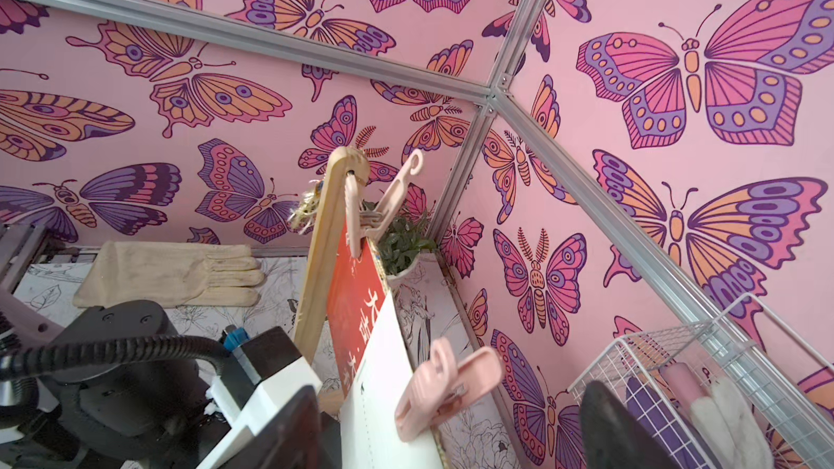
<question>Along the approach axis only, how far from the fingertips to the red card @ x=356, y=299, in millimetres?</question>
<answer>Estimated 121 millimetres.</answer>
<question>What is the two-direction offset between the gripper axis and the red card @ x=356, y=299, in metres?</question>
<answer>Move 0.065 metres to the left and 0.071 metres down.</answer>
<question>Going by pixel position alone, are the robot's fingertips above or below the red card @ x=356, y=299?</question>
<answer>In the image, the robot's fingertips are below the red card @ x=356, y=299.</answer>
